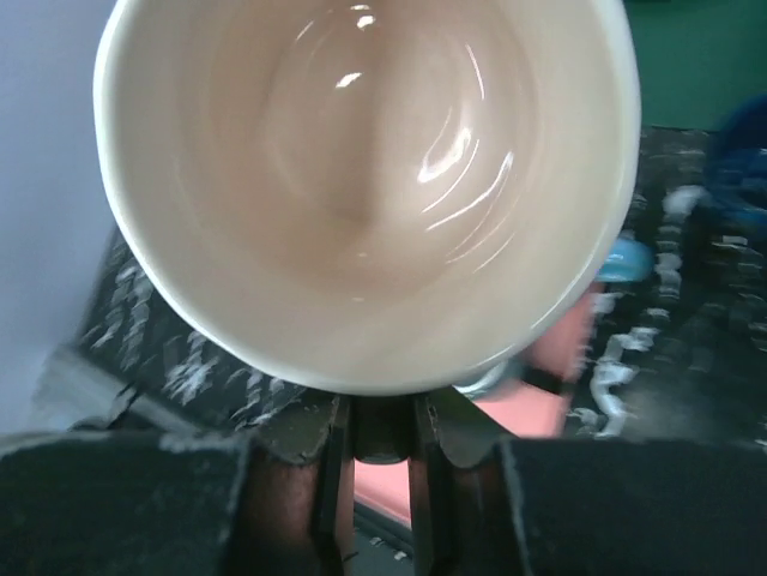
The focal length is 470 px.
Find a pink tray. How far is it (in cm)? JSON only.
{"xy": [531, 411], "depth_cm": 41.5}
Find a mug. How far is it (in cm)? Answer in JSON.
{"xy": [372, 192], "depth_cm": 12.9}
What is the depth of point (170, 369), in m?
0.61
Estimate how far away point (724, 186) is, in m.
0.38
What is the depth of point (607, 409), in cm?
39.2
